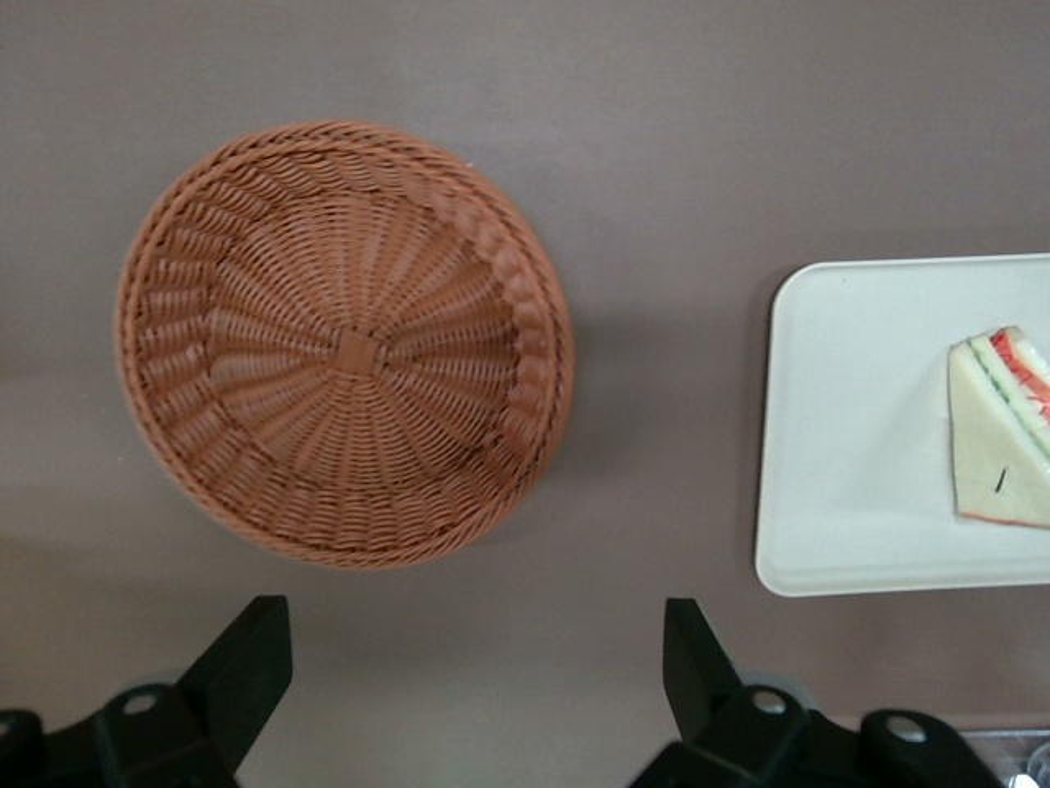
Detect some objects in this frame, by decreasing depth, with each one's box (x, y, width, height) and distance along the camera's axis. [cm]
- white rectangular tray: [756, 254, 294, 342]; 49.5 cm
- brown wicker basket: [116, 121, 457, 447]; 44.4 cm

